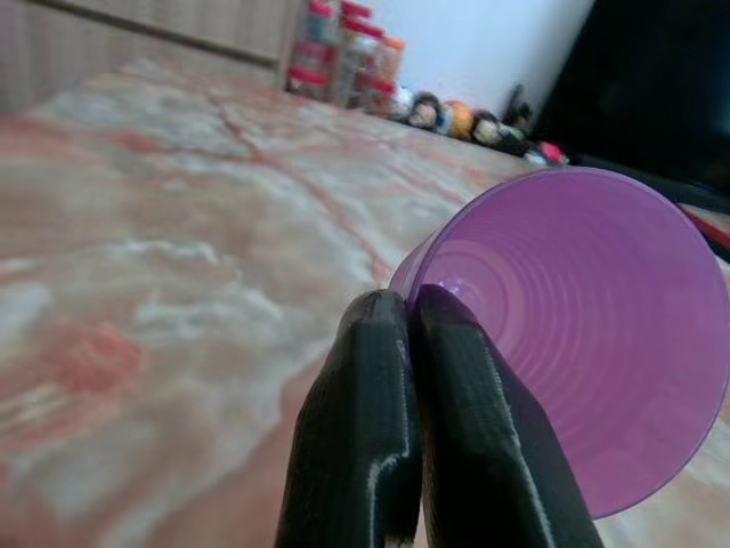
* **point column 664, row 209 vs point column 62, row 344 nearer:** point column 664, row 209
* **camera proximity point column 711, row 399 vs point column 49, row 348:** point column 711, row 399
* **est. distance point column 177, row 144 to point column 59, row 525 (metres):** 0.366
